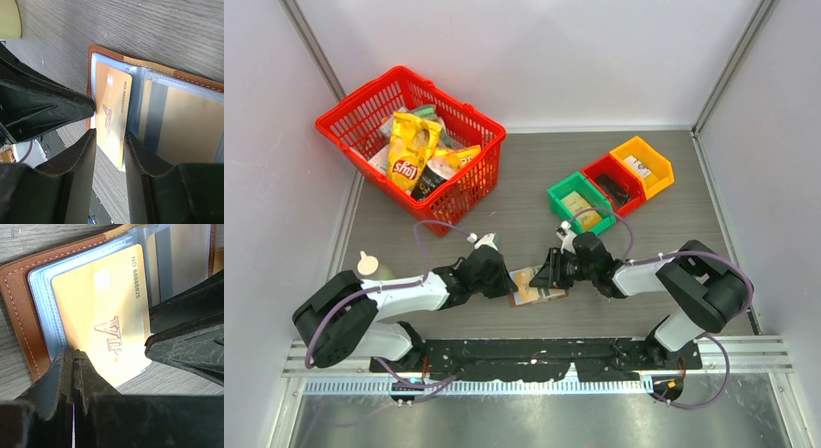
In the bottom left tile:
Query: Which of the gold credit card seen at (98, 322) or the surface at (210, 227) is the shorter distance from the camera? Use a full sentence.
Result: Of the surface at (210, 227) and the gold credit card seen at (98, 322), the one nearer the lens is the gold credit card seen at (98, 322).
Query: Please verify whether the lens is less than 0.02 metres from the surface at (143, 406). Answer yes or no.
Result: no
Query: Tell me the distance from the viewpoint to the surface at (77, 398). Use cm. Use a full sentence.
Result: The camera is separated from the surface at (77, 398) by 8.2 centimetres.
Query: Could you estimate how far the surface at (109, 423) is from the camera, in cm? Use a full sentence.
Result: From the viewpoint of this photo, the surface at (109, 423) is 3.4 centimetres away.
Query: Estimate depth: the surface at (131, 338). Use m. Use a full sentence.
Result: The surface at (131, 338) lies at roughly 0.169 metres from the camera.
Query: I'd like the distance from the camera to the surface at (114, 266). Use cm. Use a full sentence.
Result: Measured from the camera, the surface at (114, 266) is 14.3 centimetres away.
